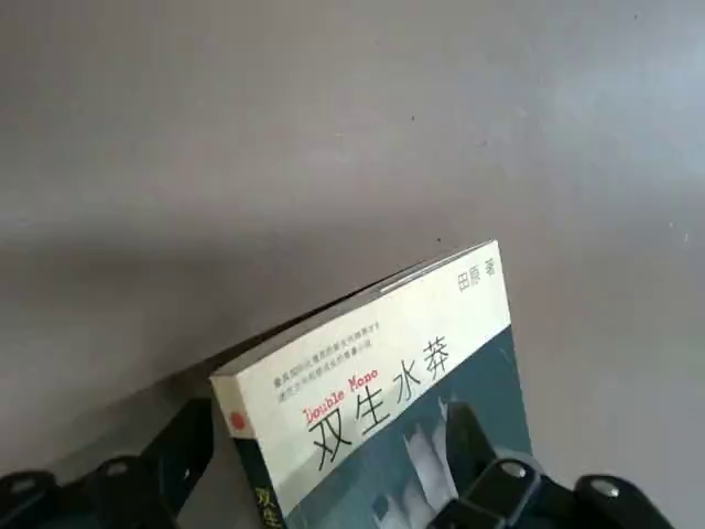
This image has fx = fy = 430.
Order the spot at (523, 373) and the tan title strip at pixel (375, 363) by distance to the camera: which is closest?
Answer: The tan title strip at pixel (375, 363)
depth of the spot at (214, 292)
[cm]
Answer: Approx. 15.9 centimeters
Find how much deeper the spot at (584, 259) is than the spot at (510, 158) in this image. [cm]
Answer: Approx. 5.3 centimeters
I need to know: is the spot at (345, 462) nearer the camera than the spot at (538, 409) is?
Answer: Yes
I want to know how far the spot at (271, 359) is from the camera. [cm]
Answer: Approx. 13.7 centimeters
